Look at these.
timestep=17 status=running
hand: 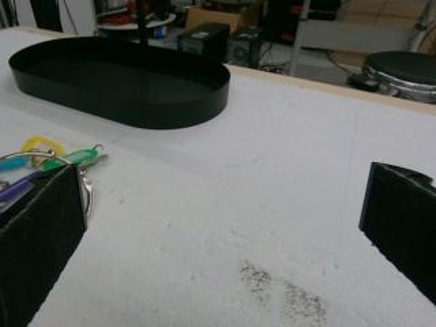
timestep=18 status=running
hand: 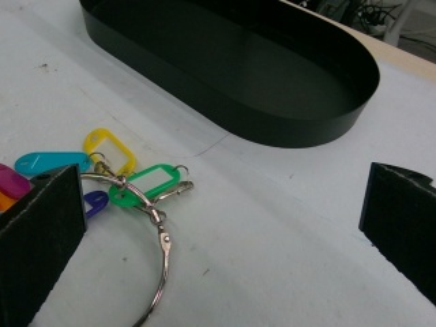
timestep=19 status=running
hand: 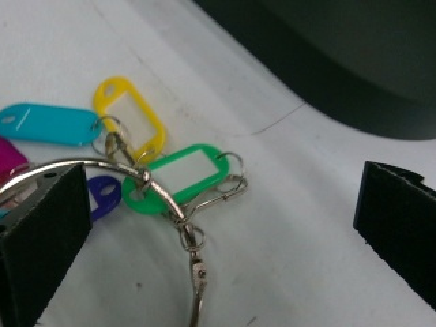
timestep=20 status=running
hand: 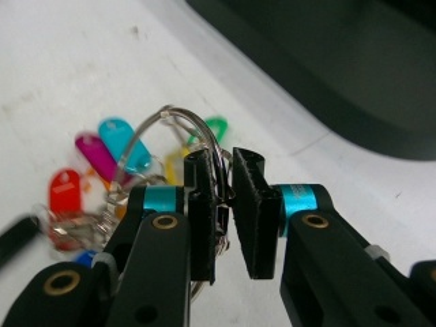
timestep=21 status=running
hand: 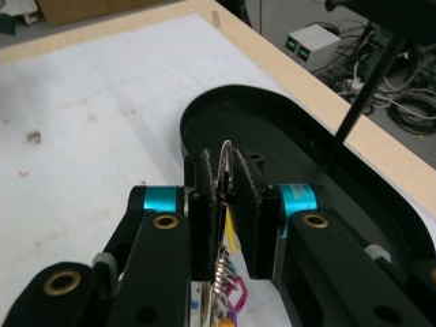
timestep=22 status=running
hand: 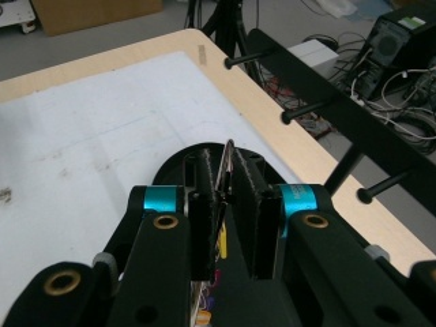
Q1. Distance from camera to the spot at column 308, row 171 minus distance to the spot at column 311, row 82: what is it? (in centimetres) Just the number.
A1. 19.9

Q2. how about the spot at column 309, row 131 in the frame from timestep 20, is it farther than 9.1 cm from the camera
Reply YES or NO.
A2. YES.

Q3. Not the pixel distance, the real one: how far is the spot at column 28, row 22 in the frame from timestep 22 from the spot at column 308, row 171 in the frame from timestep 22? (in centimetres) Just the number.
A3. 184.1

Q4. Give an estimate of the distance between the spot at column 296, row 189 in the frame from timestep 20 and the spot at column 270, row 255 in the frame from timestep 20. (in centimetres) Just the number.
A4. 1.9

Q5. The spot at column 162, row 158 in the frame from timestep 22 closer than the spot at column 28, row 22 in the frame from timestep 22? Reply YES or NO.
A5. YES.

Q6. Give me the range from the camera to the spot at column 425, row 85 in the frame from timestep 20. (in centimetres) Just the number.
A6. 22.4

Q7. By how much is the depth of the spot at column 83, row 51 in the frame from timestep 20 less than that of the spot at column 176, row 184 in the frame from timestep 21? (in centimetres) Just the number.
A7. 9.0

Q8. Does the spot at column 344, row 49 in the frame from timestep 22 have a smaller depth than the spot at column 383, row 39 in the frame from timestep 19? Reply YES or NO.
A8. NO.

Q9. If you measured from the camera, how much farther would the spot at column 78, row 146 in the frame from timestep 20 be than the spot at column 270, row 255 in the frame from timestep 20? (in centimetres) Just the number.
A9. 10.3

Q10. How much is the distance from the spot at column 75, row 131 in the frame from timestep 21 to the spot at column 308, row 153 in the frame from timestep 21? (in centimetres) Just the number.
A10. 28.7

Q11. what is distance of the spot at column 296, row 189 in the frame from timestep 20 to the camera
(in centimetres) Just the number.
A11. 8.2

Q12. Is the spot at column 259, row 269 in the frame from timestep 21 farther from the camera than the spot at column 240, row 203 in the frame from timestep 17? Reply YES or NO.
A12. NO.

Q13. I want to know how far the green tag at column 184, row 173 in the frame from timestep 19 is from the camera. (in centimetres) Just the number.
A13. 12.4

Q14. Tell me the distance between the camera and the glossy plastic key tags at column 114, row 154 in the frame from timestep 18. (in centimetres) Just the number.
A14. 19.6

